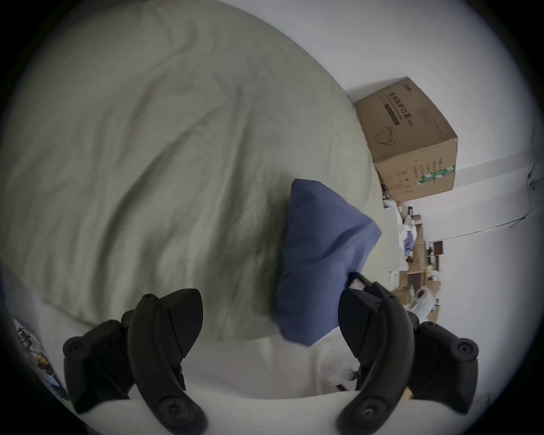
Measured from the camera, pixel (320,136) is 314 mm away.
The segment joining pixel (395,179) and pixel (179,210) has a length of 1017 mm.
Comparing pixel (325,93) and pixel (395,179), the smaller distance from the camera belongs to pixel (325,93).
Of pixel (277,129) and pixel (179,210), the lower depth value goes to pixel (179,210).
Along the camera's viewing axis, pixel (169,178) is 114 mm out.
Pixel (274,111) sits 227 mm from the camera.
